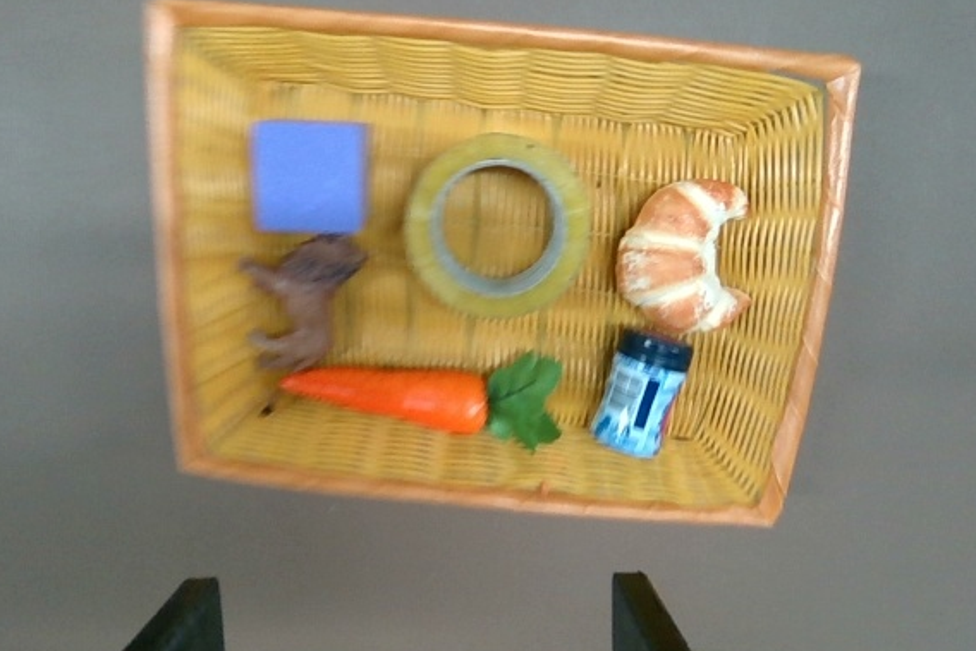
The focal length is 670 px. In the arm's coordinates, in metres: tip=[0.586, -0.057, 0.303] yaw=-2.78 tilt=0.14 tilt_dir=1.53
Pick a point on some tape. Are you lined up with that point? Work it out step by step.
Tape: at (471, 292)
Going straight down, the gripper lands at: (466, 321)
Offset right in the image ≈ 0.006 m
Offset up in the image ≈ 0.027 m
Image right, in the arm's axes = (cos(yaw), sin(yaw)) = (cos(-2.78), sin(-2.78)) = (-0.935, -0.354)
Image up, in the arm's axes = (-sin(yaw), cos(yaw)) = (0.354, -0.935)
Move = offset right × image right + offset up × image up = 0.006 × (-0.935, -0.354) + 0.027 × (0.354, -0.935) = (0.004, -0.027) m
Goal = tip + move = (0.586, -0.057) + (0.004, -0.027) = (0.590, -0.084) m
Length of the move = √(0.004² + (-0.027)²) = 0.027 m
Lined up (within 0.02 m)? 0.027 ≥ 0.02, so no
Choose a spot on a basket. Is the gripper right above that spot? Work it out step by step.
Basket: at (648, 112)
Going straight down, the gripper lands at: (466, 321)
Offset right in the image ≈ 0.116 m
Offset up in the image ≈ 0.135 m
Image right, in the arm's axes = (cos(yaw), sin(yaw)) = (cos(-2.78), sin(-2.78)) = (-0.935, -0.354)
Image up, in the arm's axes = (-sin(yaw), cos(yaw)) = (0.354, -0.935)
Move = offset right × image right + offset up × image up = 0.116 × (-0.935, -0.354) + 0.135 × (0.354, -0.935) = (-0.061, -0.167) m
Goal = tip + move = (0.586, -0.057) + (-0.061, -0.167) = (0.525, -0.224) m
Length of the move = √((-0.061)² + (-0.167)²) = 0.178 m
Lined up (within 0.02 m)? 0.178 ≥ 0.02, so no
